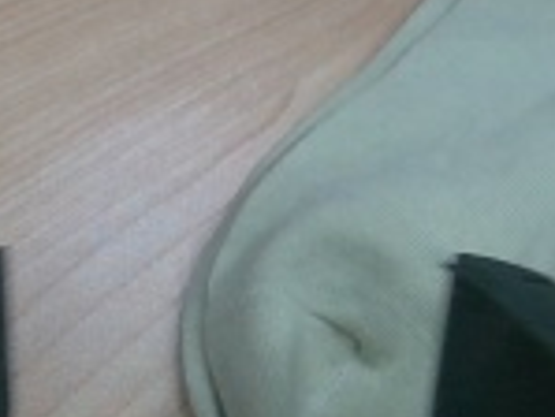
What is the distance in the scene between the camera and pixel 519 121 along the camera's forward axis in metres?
0.174

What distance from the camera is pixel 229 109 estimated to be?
0.580 ft

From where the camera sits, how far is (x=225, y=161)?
6.64 inches

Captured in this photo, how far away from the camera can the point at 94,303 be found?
0.468ft

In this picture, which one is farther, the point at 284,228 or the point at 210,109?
the point at 210,109

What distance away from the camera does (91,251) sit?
149 mm

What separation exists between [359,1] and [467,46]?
3.1cm

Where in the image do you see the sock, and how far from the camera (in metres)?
(515,158), 0.160 metres

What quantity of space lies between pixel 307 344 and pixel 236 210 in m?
0.035

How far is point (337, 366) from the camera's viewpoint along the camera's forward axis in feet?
0.407

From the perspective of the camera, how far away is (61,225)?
0.150 m

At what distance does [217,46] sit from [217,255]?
59 millimetres

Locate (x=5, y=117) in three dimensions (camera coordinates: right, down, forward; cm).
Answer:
(-5.6, -1.9, 16.2)

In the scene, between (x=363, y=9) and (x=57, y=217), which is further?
(x=363, y=9)

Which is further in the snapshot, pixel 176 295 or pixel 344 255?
pixel 176 295

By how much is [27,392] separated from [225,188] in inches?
2.29

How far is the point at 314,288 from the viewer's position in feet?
0.418

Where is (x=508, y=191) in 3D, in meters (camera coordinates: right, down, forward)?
(0.040, -0.002, 0.151)
